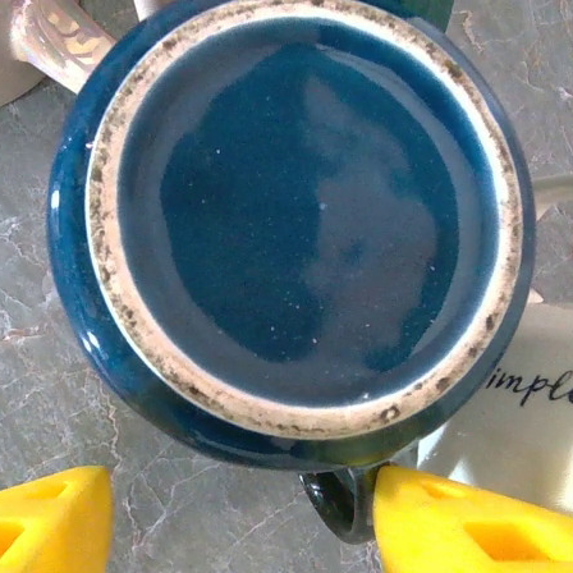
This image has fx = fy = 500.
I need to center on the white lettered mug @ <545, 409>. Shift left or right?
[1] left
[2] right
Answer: 2
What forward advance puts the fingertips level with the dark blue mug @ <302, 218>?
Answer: 0.007 meters
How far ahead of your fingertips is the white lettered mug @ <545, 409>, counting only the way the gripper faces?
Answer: 0.007 meters
